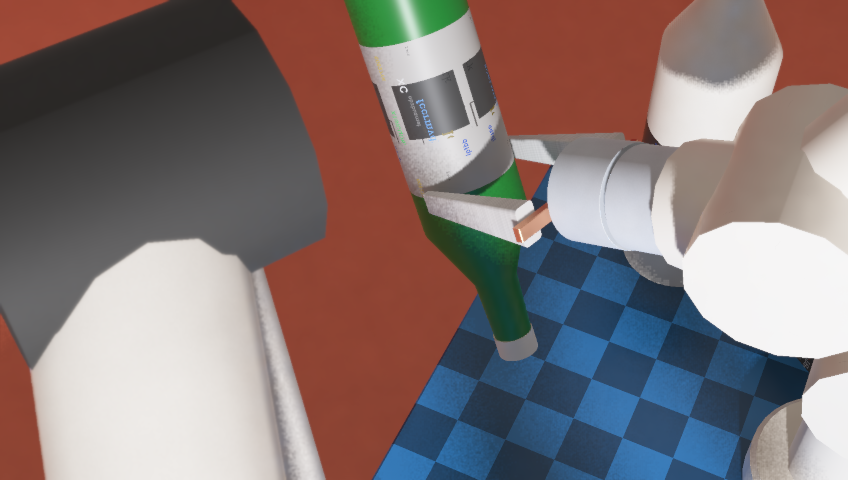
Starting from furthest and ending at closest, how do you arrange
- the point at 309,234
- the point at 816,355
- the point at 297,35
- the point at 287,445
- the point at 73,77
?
1. the point at 297,35
2. the point at 816,355
3. the point at 287,445
4. the point at 309,234
5. the point at 73,77

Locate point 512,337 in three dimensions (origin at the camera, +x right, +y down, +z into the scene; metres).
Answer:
(0.065, 0.071, 0.855)

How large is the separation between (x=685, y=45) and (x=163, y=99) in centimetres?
60.8

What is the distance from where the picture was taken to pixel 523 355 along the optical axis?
33.92 inches

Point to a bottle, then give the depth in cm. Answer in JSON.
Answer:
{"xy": [449, 140], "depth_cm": 76.2}

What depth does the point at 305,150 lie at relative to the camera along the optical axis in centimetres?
31.1

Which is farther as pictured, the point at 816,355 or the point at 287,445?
the point at 816,355

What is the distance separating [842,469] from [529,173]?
4.813ft

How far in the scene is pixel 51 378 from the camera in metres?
0.298

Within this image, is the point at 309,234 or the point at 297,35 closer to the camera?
the point at 309,234

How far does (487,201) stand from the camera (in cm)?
72.9

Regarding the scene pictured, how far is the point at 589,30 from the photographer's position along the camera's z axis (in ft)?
8.208

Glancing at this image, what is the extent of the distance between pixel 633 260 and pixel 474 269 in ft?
0.816

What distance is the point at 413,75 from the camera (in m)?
0.743

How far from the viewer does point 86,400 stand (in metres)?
0.292

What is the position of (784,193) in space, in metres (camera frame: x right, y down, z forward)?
(0.174, -0.022, 0.564)

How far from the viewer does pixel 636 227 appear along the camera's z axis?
66.3cm

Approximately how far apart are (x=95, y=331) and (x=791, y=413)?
0.706 meters
